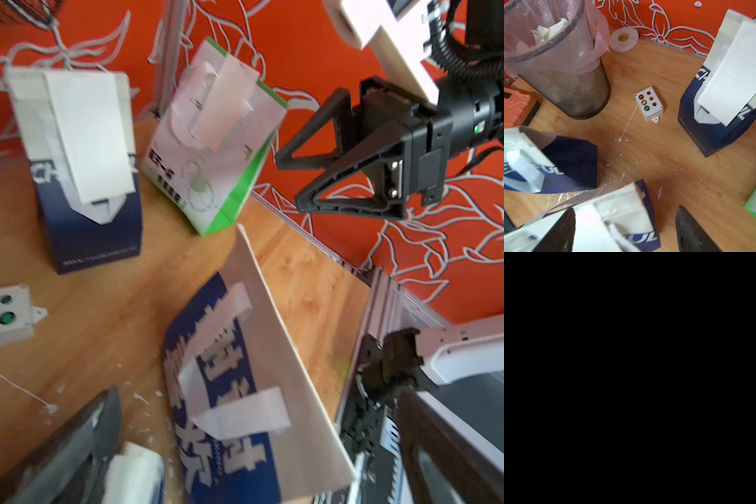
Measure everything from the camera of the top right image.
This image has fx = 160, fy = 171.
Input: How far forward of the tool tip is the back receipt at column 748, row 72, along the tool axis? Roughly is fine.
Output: Roughly 7 in ahead of the tips.
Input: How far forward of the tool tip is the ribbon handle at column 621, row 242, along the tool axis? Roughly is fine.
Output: Roughly 2 in ahead of the tips.
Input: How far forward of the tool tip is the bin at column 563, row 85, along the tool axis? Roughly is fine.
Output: Roughly 12 in ahead of the tips.
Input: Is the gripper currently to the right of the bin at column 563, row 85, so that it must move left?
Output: yes
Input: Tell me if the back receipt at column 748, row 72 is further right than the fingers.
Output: yes
